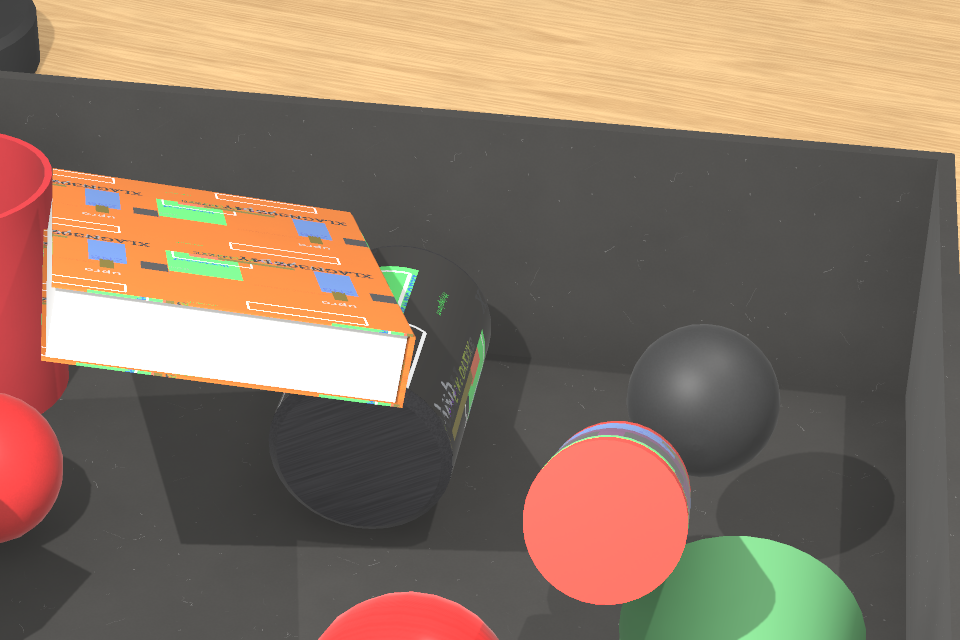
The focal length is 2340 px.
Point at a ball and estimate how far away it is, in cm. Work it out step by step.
Location: (706, 397)
Opposite edges: (651, 344), (763, 448)
Span in pixels = √((763 − 651)² + (448 − 344)²) = 153 px
Physical span ≈ 5.6 cm
Depth = focal length × physical span ÷ span in pixels = 2340 × 5.6 ÷ 153 = 85.6 cm
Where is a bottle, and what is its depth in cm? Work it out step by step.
Location: (609, 513)
Opposite edges: (549, 460), (673, 568)
Span in pixels = √((673 − 549)² + (568 − 460)²) = 164 px
Physical span ≈ 5.1 cm
Depth = focal length × physical span ÷ span in pixels = 2340 × 5.1 ÷ 164 = 72.8 cm
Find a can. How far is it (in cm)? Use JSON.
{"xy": [389, 444], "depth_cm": 91.3}
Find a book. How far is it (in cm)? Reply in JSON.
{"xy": [218, 291], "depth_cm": 81.6}
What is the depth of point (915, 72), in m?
1.327
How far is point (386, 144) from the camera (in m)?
1.010
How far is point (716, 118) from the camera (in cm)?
127.2
